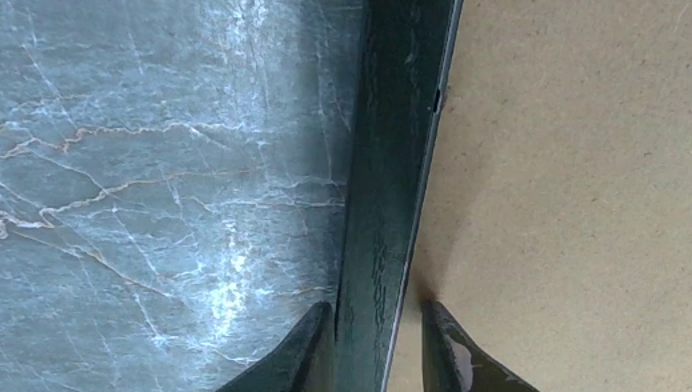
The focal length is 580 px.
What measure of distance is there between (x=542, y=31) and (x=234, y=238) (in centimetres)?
8.7

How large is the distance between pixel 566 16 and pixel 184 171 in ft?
0.289

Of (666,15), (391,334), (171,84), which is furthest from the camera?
(391,334)

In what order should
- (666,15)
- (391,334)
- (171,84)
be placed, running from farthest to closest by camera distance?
1. (391,334)
2. (171,84)
3. (666,15)

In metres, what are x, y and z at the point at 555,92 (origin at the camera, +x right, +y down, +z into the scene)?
(0.042, -0.021, 0.114)

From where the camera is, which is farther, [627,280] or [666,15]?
[627,280]

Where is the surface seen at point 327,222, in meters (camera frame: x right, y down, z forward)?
(-0.004, 0.007, 0.144)

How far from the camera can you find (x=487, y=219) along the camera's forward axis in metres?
0.135

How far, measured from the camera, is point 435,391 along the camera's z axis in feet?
0.351

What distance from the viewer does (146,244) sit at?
15.1 cm

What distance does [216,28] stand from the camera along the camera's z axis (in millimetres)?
117

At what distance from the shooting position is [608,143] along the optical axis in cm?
11.9

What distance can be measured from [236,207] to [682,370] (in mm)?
135

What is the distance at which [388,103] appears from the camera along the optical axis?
12.1 centimetres

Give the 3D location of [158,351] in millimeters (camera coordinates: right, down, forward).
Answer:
(-57, 48, 177)

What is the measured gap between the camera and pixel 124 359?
18.0 cm

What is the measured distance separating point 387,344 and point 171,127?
80 millimetres

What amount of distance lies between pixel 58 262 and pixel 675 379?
17.9 centimetres

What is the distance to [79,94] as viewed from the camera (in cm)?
12.7

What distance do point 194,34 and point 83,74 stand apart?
0.026 metres

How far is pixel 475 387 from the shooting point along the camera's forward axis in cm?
8.6

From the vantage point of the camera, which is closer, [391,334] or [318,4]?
[318,4]
